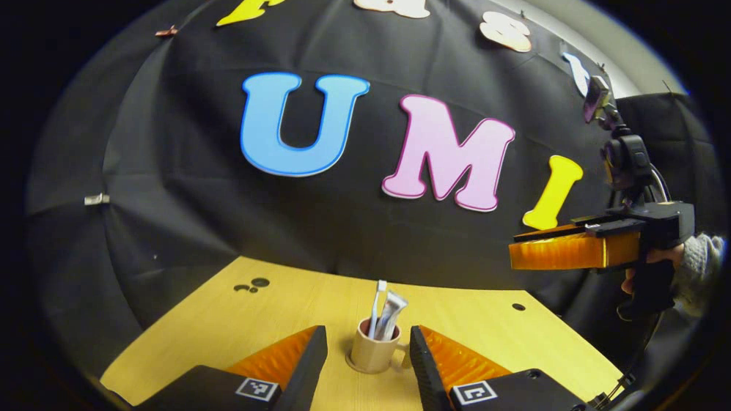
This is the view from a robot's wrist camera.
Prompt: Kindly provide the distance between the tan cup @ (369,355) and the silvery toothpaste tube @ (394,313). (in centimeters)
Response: 11 centimeters.

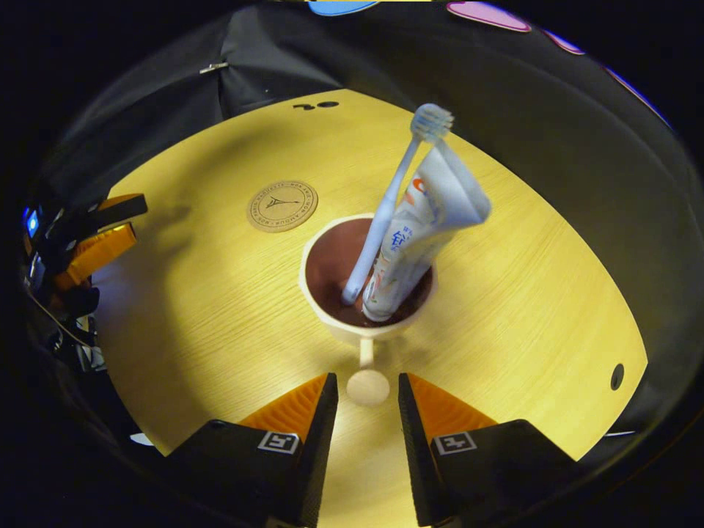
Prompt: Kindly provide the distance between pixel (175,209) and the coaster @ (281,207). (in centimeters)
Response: 21 centimeters.

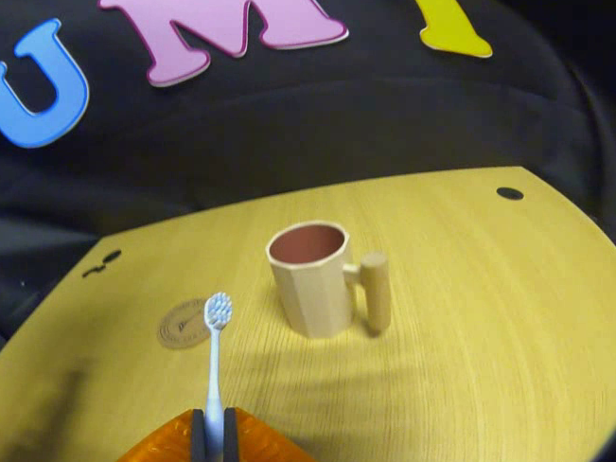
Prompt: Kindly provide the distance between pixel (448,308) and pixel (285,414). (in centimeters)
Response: 20 centimeters.

